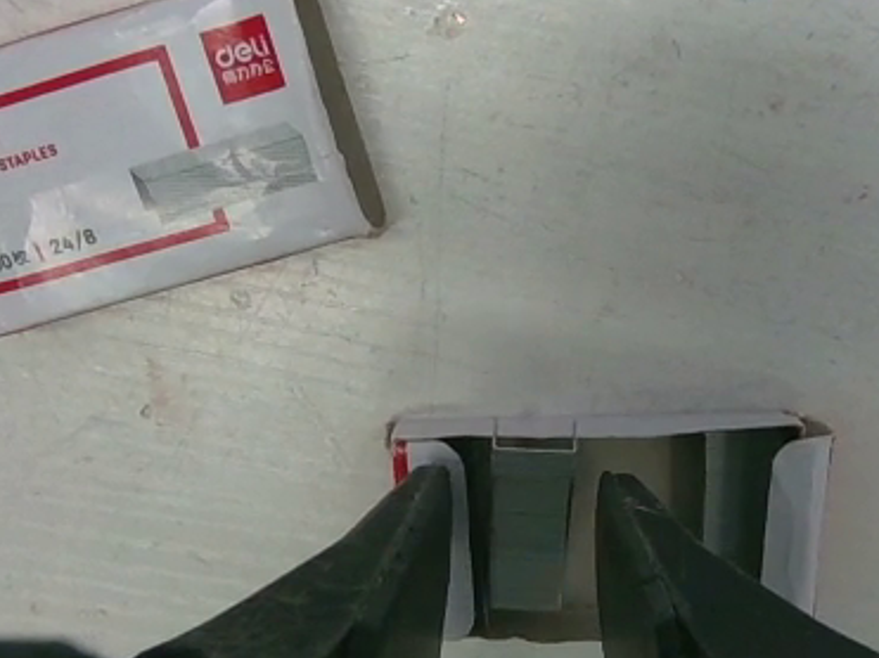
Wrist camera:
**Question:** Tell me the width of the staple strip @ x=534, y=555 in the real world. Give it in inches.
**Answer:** Approximately 0.5 inches.

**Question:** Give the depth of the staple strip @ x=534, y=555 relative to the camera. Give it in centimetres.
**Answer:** Maybe 15.3 centimetres.

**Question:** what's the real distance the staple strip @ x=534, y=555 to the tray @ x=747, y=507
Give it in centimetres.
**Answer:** Straight line: 3.5 centimetres.

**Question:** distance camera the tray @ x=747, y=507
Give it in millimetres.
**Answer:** 151 millimetres or so.

